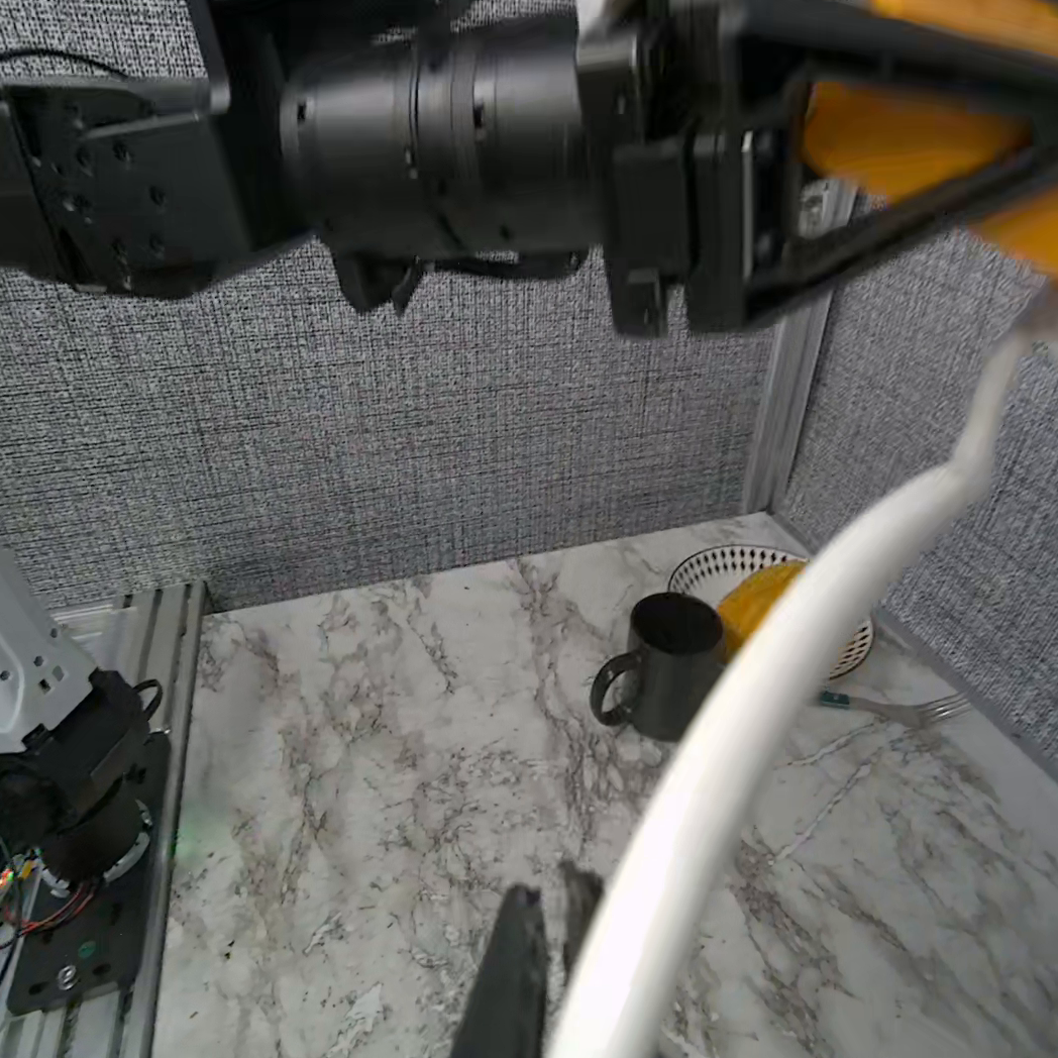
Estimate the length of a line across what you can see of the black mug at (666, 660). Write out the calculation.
Actual size ≈ 12.0 cm
Edges: (631, 724), (699, 600)
Size in the image = √((699 - 631)² + (724 - 600)²) = 141 px
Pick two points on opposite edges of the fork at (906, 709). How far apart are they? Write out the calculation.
Actual size ≈ 12.1 cm
Edges: (837, 707), (962, 712)
Size in the image = √((962 - 837)² + (712 - 707)²) = 125 px
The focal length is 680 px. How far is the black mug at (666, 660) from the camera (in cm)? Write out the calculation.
Distance from the camera = focal length · actual size / size in the image = 680 · 12.0 / 141 = 57.9 cm
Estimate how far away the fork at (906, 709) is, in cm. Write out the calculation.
Distance from the camera = focal length · actual size / size in the image = 680 · 12.1 / 125 = 65.8 cm
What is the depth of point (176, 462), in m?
0.694
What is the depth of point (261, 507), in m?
0.745
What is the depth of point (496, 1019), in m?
0.068
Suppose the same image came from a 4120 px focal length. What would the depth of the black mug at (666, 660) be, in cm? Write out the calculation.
Distance from the camera = focal length · actual size / size in the image = 4120 · 12.0 / 141 = 350.6 cm
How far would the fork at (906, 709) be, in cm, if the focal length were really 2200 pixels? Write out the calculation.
Distance from the camera = focal length · actual size / size in the image = 2200 · 12.1 / 125 = 213.0 cm
